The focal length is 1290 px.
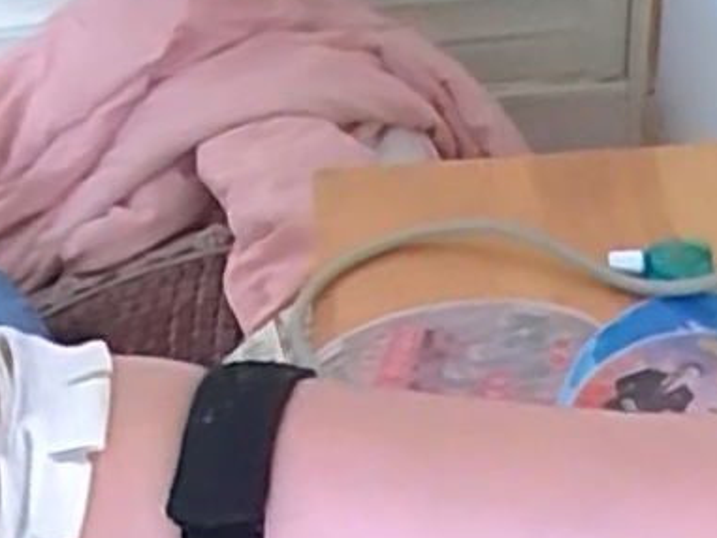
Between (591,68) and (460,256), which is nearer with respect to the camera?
(460,256)

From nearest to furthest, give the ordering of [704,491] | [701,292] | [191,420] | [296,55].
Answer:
[704,491], [191,420], [701,292], [296,55]

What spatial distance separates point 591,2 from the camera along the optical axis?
141.5 cm

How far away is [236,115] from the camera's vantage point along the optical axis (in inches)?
48.05

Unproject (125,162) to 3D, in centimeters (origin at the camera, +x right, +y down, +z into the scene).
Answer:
(-21.7, -9.9, 120.9)

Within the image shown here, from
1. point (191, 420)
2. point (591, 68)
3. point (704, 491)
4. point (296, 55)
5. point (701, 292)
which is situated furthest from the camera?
point (591, 68)

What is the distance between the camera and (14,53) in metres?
1.379

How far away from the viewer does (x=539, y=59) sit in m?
1.454

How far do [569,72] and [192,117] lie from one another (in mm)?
472

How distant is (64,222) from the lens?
4.108 ft

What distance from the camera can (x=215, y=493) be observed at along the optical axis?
29.2 cm

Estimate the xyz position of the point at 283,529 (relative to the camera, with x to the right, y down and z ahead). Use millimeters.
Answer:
(-17, 59, 294)

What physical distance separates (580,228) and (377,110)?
1.556 ft

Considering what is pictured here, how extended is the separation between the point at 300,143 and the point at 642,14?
0.460 meters

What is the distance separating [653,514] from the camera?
0.271 metres

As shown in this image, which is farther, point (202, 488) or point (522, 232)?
point (522, 232)

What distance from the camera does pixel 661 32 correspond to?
1411 mm

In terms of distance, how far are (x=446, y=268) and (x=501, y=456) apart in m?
0.464

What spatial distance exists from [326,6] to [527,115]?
10.93 inches

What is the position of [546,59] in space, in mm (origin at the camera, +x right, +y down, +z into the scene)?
(214, -239, 1455)

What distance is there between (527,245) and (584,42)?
75.1 centimetres

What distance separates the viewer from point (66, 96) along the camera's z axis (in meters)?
1.274
